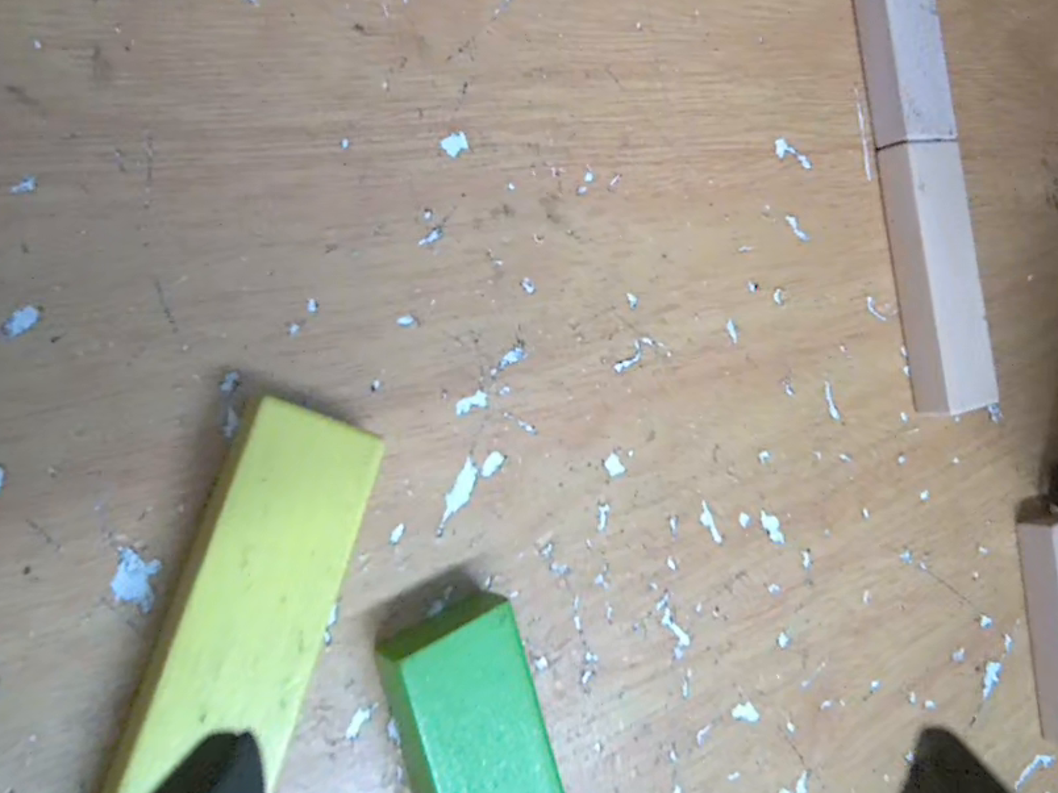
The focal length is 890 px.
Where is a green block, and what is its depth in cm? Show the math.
Location: (477, 762)
Opposite edges: (407, 773), (549, 734)
Size in the image = √((549 − 407)² + (773 − 734)²) = 147 px
Real size ≈ 3.3 cm
Distance from the camera = focal length × real size ÷ size in the image = 890 × 3.3 ÷ 147 = 20.0 cm
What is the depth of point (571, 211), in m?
0.245
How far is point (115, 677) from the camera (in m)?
0.175
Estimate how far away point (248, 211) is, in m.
0.199
